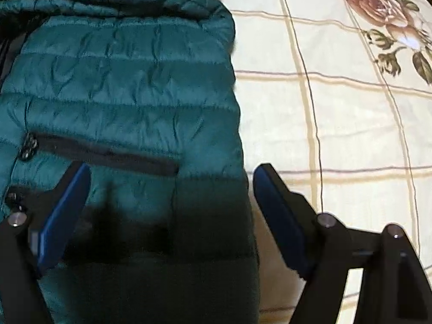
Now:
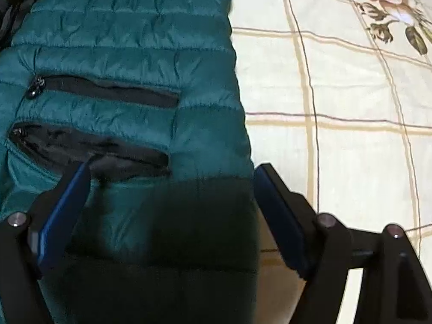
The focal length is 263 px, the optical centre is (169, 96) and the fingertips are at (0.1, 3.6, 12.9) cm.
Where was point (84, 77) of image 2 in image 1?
[78, 140]
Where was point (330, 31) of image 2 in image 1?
[338, 69]
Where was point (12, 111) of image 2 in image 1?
[6, 173]
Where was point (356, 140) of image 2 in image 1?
[361, 192]
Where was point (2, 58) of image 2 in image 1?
out of view
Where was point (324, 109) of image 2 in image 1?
[331, 162]
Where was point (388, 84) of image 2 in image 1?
[396, 125]
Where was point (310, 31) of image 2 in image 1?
[317, 72]
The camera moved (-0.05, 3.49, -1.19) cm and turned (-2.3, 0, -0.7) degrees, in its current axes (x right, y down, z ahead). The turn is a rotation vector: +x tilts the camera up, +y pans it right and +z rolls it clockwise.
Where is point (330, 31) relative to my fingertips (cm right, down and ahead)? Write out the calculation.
Same point in image 1: (338, 69)
Lens distortion: too large to triangulate
Estimated depth ≈ 23.5 cm
Right of the camera ≈ 17.2 cm
Down from the camera ≈ -6.9 cm
Offset = (right, down, depth) - fingertips = (17.2, -6.9, 23.5) - (0.1, 3.6, 12.9) = (17.1, -10.5, 10.6) cm
Between the fingers? no
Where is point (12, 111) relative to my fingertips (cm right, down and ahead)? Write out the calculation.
Same point in image 1: (6, 173)
Lens distortion: too large to triangulate
Estimated depth ≈ 16.5 cm
Right of the camera ≈ -11.3 cm
Down from the camera ≈ 1.1 cm
Offset = (right, down, depth) - fingertips = (-11.3, 1.1, 16.5) - (0.1, 3.6, 12.9) = (-11.4, -2.5, 3.6) cm
Between the fingers? no
